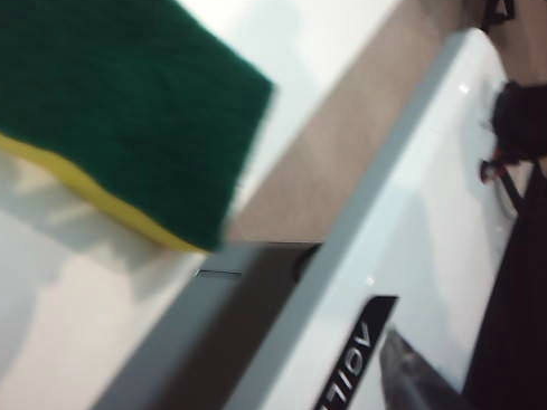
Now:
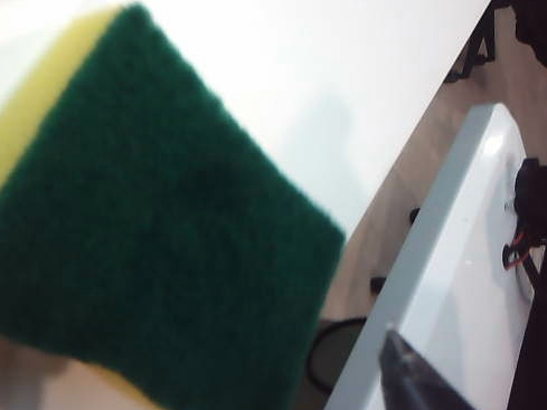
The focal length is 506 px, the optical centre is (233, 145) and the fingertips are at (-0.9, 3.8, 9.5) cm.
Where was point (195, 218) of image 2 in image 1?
[128, 58]
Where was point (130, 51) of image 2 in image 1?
out of view
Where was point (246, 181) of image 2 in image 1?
[173, 33]
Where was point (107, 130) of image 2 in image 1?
out of view
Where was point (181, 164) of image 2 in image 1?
[107, 10]
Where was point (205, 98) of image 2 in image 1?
out of view
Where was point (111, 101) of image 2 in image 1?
out of view
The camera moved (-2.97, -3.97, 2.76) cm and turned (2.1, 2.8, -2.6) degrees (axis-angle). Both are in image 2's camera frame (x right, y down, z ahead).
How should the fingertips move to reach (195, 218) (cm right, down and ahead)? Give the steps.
In image 1: (128, 58)
Lens distortion: small
Corrected for the turn = (128, 58) rotated by (-2.1, -2.8, 2.6) degrees = (106, 71)
Disparity in y = 71 − 218 = -147 px
Pixels from centre = 71 − 145 = -74 px
Depth = (focal length × move down − pixels from centre × move ahead) / disparity = (506 × (-3.97) − (-74) × 2.76) / (-147) = (-2008.82 − (-204.24)) / (-147) = -1804.58 / (-147) = 12.3 cm
Right of the camera = (x − centre x) × depth / focal length = (195 − 233) × 12.3 / 506 = -0.9 cm
Down from the camera = (y − centre y) × depth / focal length = (218 − 145) × 12.3 / 506 = 1.8 cm
Offset = (right, down, depth) − fingertips = (-0.9, 1.8, 12.3) − (-0.9, 3.8, 9.5) = (0.0, -2.0, 2.8) cm
Between the fingers? no
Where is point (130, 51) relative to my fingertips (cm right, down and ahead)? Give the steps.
In image 1: out of view, so can't triangulate
Estimated depth ≈ 10.8 cm
Right of the camera = (x − centre x) × depth / focal length = (130 − 233) × 10.8 / 506 = -2.2 cm
Down from the camera = (y − centre y) × depth / focal length = (51 − 145) × 10.8 / 506 = -2.0 cm
Offset = (right, down, depth) − fingertips = (-2.2, -2.0, 10.8) − (-0.9, 3.8, 9.5) = (-1.3, -5.8, 1.3) cm
Between the fingers? no
